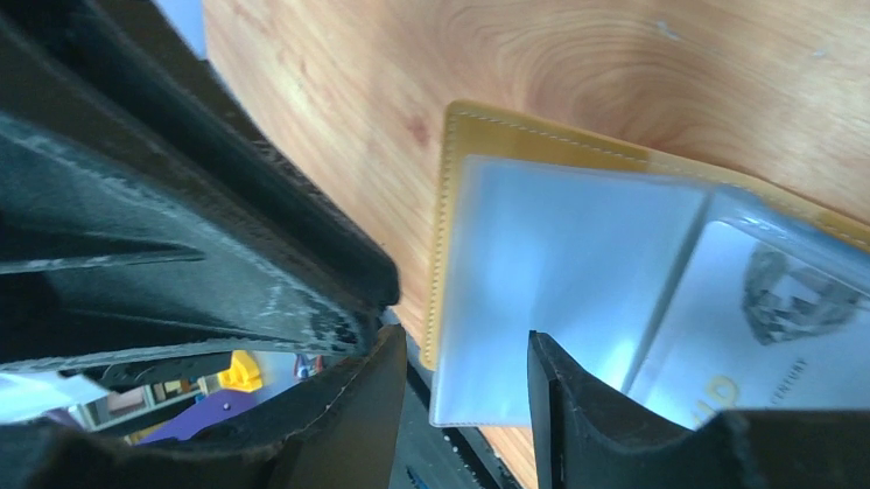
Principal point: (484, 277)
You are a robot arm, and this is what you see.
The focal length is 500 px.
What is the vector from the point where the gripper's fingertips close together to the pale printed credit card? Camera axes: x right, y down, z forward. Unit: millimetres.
[74, -4, -34]
